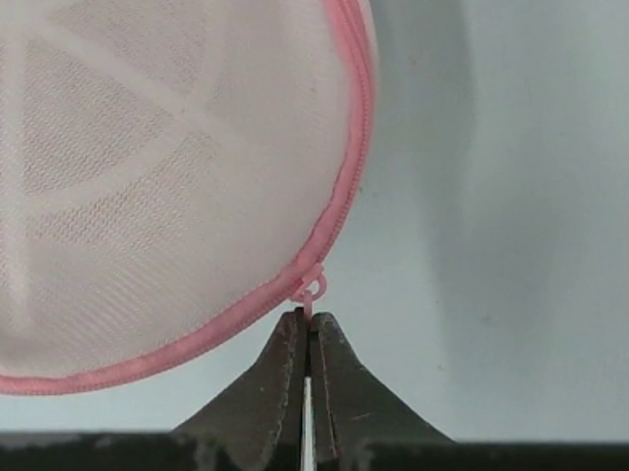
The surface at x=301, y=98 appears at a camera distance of 142 mm.
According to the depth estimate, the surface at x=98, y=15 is 142 mm from the camera.
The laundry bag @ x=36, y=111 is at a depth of 138 mm.
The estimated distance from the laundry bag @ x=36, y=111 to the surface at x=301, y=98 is 58 mm.
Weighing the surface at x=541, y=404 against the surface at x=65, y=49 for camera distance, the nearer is the surface at x=65, y=49.
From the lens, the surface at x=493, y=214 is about 208 mm away.
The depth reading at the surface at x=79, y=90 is 139 mm.
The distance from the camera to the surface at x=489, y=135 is 205 mm.
